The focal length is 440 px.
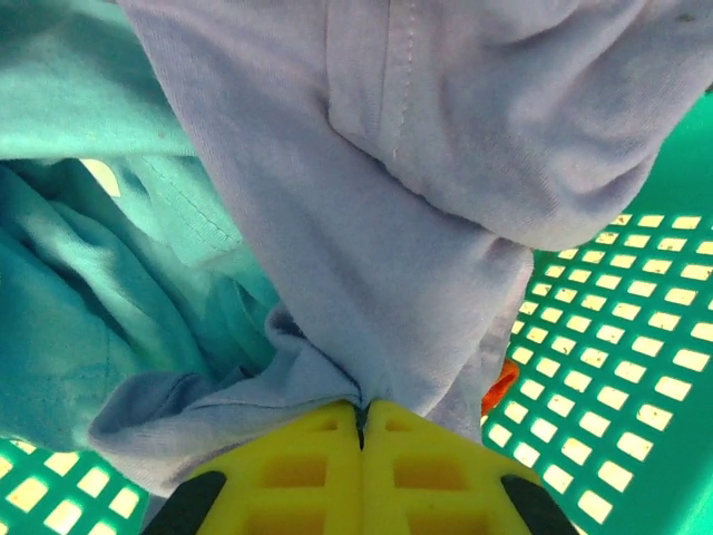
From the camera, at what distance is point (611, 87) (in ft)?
0.27

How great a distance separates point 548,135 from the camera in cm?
8.2

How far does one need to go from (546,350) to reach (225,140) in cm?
14.2

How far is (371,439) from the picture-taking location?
72mm

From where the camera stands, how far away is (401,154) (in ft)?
0.30

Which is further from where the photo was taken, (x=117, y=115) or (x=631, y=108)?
(x=117, y=115)

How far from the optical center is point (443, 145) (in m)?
0.09

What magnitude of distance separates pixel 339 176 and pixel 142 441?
70 mm

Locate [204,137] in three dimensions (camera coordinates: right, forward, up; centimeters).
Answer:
(-3.1, 8.8, 2.6)

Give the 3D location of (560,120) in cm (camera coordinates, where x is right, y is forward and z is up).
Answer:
(3.9, 8.2, 2.8)

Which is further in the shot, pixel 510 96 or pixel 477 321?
pixel 477 321

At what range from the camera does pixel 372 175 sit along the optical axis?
0.10m

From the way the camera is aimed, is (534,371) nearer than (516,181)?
No

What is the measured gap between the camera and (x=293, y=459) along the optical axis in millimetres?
70

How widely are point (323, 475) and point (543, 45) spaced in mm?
84

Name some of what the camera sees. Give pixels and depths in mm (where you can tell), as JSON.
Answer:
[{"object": "teal plastic mesh basket", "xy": [624, 367]}, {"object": "soft lavender-purple cloth t-shirt", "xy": [446, 167], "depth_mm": 90}]

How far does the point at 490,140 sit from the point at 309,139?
0.04m

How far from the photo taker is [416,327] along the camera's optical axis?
97mm
